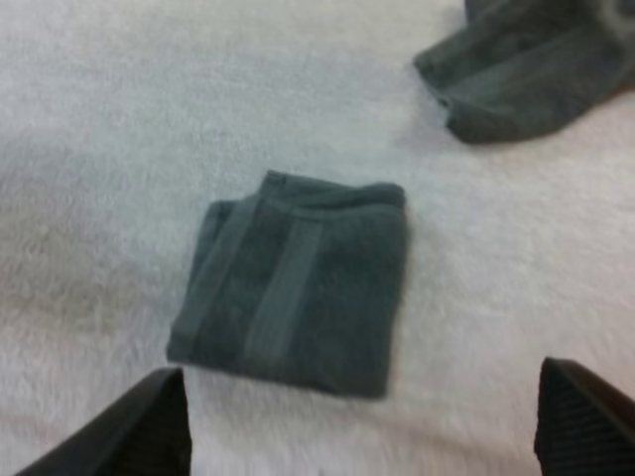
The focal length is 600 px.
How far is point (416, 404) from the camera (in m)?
0.40
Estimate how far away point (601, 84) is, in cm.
44.2
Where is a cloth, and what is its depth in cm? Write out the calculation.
Pixel: (292, 299)
Endpoints: (192, 264), (399, 295)
Apparent span = sqrt((399 - 192)**2 + (295 - 264)**2) = 209 px
Real span ~ 15.4 cm
Depth = focal length * real span / apparent span = 600 * 15.4 / 209 = 44.2 cm
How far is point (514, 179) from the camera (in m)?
0.45
